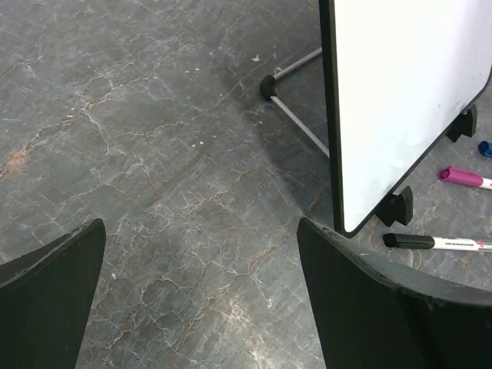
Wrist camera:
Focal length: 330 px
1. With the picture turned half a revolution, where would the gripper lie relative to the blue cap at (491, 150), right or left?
right
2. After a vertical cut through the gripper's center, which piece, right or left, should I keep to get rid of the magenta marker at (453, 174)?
left
